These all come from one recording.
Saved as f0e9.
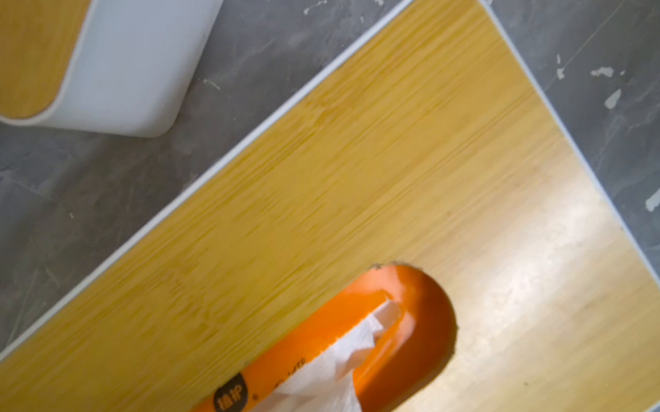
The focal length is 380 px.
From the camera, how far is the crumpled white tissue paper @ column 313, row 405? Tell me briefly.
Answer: 0.107 metres, roughly.
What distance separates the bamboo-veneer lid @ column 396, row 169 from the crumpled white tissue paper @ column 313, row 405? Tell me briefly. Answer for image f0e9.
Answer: About 0.067 metres.
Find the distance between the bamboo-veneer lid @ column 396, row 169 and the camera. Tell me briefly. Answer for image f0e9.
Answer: 0.103 metres from the camera.
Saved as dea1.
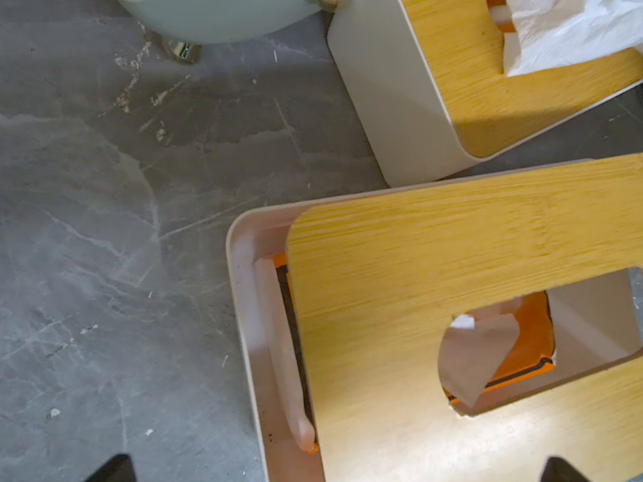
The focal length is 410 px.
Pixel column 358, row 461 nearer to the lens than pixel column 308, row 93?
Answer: yes
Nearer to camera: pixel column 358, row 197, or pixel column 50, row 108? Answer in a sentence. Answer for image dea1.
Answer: Pixel column 358, row 197 is closer.
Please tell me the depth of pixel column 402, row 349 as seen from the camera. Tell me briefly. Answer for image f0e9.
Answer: Estimated at 0.115 metres.
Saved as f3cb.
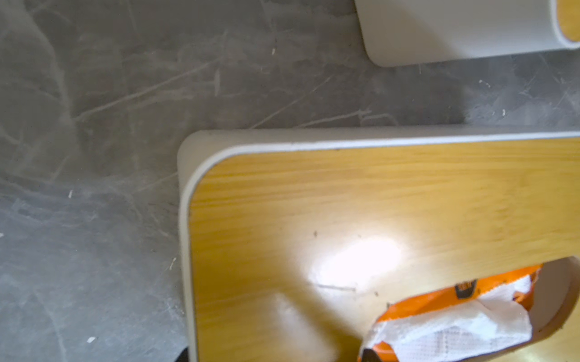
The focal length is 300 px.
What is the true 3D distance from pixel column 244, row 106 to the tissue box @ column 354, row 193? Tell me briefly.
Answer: Roughly 0.096 metres in a straight line.
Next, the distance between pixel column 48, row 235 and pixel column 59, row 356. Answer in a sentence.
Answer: They're about 0.061 metres apart.
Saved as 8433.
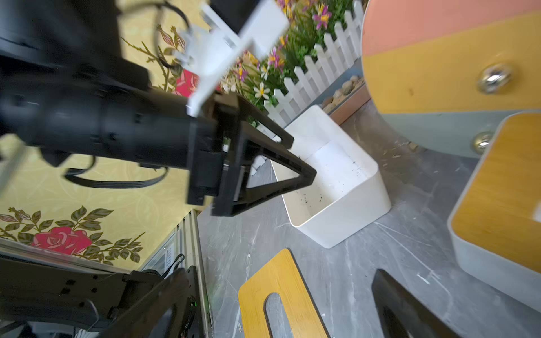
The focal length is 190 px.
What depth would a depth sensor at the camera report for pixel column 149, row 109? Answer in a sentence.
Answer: The camera is 0.134 metres from pixel column 149, row 109.
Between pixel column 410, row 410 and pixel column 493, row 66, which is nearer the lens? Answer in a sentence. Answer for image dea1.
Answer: That's pixel column 410, row 410.
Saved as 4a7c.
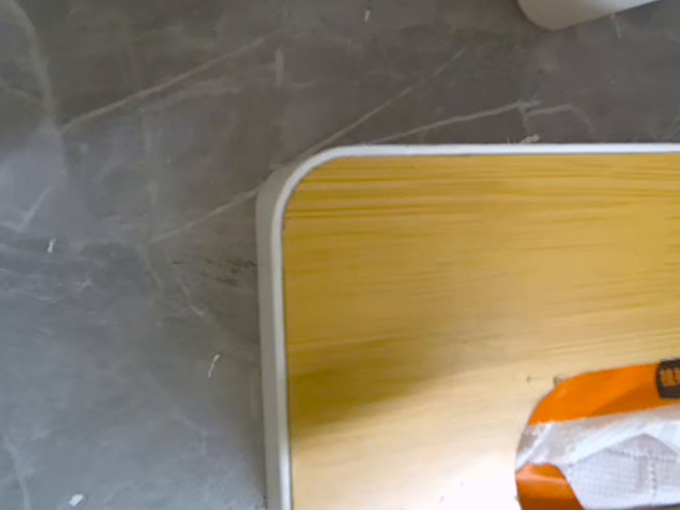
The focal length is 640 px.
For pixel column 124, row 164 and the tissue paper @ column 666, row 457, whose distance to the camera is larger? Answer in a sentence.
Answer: The more distant is pixel column 124, row 164.
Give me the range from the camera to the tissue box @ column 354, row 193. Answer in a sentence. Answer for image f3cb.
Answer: I'd say 0.080 metres.
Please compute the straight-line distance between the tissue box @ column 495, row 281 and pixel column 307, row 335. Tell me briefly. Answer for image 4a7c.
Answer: roughly 0.039 metres
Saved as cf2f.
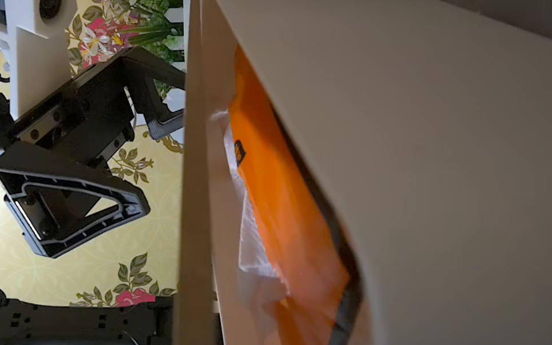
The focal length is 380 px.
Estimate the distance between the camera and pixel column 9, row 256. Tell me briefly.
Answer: Around 0.710 metres.
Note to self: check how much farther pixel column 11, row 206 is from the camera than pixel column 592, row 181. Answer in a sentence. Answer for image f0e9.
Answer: Pixel column 11, row 206 sits 0.076 metres further back.
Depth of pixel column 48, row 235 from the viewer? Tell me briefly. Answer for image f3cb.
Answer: About 0.132 metres.
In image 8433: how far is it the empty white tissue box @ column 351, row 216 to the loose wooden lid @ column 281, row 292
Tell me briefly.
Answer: Around 0.160 metres.
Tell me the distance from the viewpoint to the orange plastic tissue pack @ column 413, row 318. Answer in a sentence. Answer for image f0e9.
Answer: I'd say 0.116 metres.
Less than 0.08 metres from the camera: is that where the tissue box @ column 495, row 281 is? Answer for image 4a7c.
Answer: no
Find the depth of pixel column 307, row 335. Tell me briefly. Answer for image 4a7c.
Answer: Close to 0.120 metres.
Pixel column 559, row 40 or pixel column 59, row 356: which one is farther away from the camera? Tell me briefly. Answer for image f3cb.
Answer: Pixel column 59, row 356.
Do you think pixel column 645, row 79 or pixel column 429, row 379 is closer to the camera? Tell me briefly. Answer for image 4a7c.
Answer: Should be pixel column 429, row 379.
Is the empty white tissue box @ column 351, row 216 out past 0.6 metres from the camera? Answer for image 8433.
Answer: no
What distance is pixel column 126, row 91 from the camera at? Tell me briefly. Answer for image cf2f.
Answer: About 0.307 metres.
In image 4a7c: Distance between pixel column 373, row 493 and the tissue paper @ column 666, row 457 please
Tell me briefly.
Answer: Best guess: 0.070 metres.
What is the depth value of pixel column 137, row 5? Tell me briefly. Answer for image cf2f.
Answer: Approximately 0.576 metres.
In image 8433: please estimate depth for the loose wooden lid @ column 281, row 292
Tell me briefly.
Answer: 0.301 metres from the camera.
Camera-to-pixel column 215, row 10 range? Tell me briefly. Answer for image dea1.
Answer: Depth: 0.203 metres.
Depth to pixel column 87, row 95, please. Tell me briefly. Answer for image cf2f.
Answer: Estimated at 0.269 metres.
